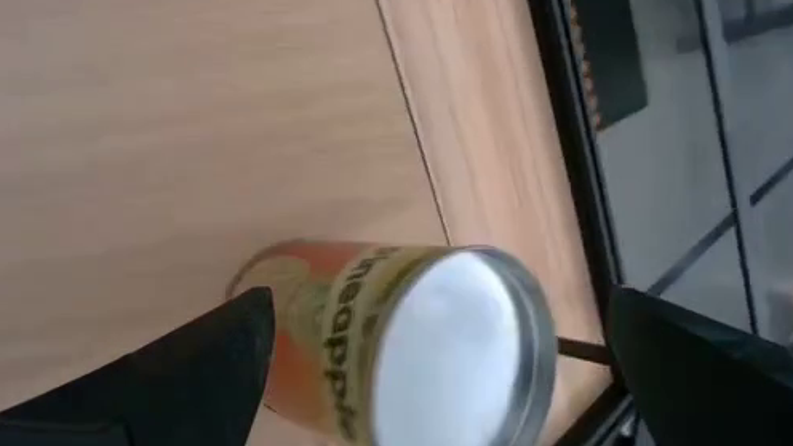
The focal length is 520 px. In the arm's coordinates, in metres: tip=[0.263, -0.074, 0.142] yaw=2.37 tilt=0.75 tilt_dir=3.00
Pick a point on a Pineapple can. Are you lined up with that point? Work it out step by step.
Pineapple can: pixel (405, 352)
Going straight down, the gripper lands at: (403, 300)
Error right in the picture ≈ 0.001 m
Error up in the picture ≈ -0.012 m
Picture right, in the arm's axes = (cos(yaw), sin(yaw)) = (cos(2.37), sin(2.37)) = (-0.717, 0.697)
Picture up, in the arm's axes = (-sin(yaw), cos(yaw)) = (-0.697, -0.717)
Move = error right × picture right + error up × picture up = 0.001 × (-0.717, 0.697) + (-0.012) × (-0.697, -0.717) = (0.008, 0.009) m
Target = tip + move = (0.263, -0.074) + (0.008, 0.009) = (0.271, -0.065) m
Length of the move = √(0.008² + 0.009²) = 0.012 m
Lined up (within 0.02 m)? 0.012 < 0.02, so yes
